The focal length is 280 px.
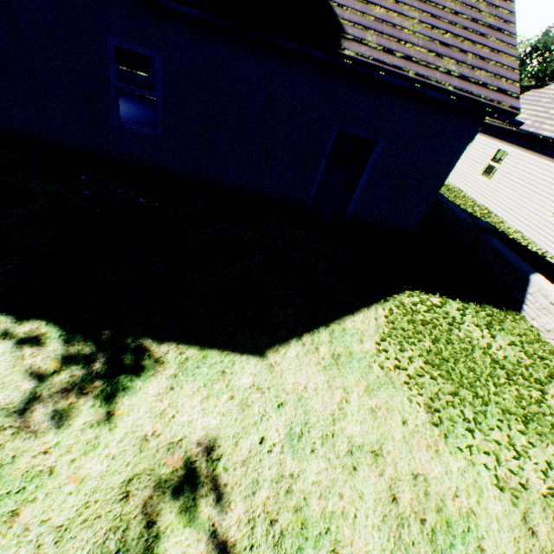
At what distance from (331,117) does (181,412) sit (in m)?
6.45

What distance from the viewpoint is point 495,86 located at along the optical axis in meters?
5.99

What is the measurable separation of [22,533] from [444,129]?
350 inches

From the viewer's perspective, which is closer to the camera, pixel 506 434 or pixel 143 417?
pixel 143 417

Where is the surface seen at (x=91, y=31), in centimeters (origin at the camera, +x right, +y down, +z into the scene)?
(-363, -480, 541)

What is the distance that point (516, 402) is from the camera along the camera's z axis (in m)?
4.15

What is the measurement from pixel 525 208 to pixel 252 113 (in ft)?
41.6

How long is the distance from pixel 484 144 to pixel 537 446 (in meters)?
16.5

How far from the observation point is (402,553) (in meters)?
2.45

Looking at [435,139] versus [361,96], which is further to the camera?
[435,139]

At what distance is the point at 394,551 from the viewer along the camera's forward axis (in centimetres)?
244

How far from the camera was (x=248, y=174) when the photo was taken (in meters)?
7.06

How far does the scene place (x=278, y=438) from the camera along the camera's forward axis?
293 cm

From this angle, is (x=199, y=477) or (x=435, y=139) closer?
(x=199, y=477)

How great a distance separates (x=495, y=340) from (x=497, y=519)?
3249 mm

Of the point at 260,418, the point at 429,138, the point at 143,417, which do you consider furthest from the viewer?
the point at 429,138

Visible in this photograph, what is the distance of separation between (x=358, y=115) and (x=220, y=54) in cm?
317

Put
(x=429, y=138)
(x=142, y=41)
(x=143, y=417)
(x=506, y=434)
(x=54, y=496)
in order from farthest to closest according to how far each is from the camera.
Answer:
1. (x=429, y=138)
2. (x=142, y=41)
3. (x=506, y=434)
4. (x=143, y=417)
5. (x=54, y=496)

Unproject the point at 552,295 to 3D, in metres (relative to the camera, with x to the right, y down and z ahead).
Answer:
(5.71, 0.39, 5.73)

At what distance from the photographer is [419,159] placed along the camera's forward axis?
6.79 m

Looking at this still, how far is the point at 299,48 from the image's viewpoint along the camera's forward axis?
519 centimetres

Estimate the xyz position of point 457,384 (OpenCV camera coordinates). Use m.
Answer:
(2.67, 1.60, 4.11)

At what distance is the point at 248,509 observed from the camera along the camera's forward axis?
2.41m
